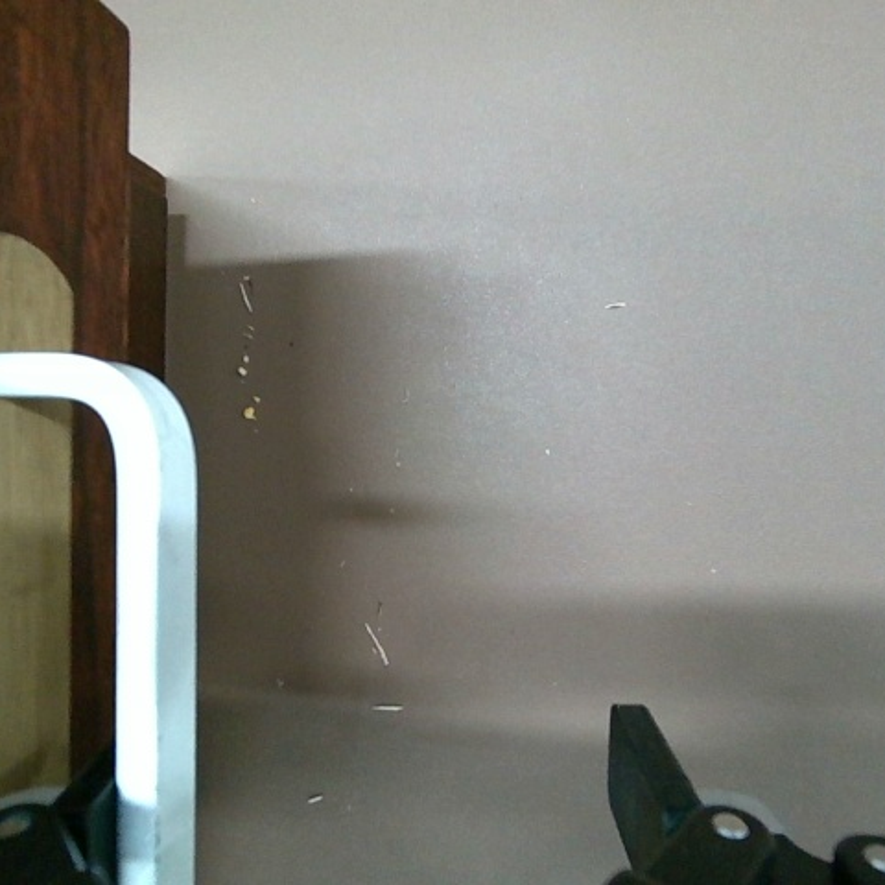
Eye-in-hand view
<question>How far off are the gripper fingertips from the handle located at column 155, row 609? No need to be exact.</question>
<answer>73mm</answer>
